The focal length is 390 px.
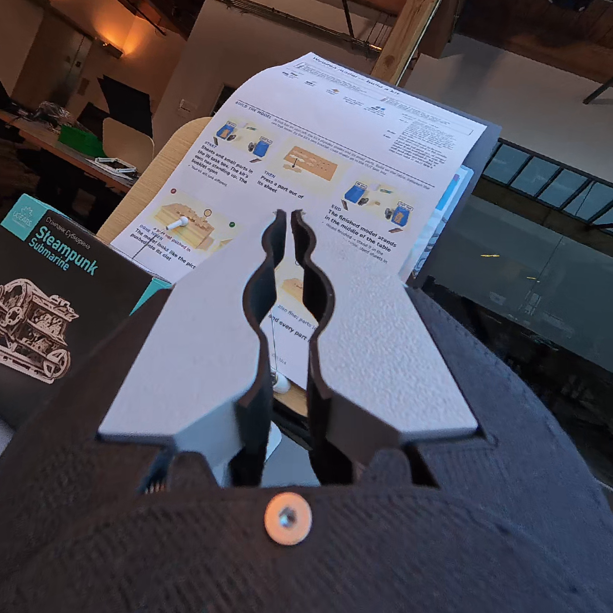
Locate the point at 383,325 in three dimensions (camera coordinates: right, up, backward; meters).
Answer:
(0.016, -0.003, -0.087)

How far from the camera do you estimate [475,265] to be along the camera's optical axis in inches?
151.86

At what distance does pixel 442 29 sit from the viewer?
3088mm

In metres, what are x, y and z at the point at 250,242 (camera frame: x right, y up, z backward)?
(-0.017, 0.020, -0.111)

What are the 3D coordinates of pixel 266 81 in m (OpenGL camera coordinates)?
(-0.052, 0.293, -0.460)

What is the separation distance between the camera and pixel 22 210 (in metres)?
0.384

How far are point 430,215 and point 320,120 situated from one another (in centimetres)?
17.3

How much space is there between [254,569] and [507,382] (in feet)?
0.172

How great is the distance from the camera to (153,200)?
17.13 inches

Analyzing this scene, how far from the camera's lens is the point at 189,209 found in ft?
1.402

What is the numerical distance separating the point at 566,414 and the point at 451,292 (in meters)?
1.844

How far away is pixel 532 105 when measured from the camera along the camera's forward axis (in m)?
3.409

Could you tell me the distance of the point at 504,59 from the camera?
3398 mm

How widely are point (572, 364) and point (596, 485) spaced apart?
4491 mm

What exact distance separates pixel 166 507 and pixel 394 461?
1.30 inches

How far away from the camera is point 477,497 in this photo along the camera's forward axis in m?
0.062

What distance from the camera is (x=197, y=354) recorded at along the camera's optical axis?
8.0cm
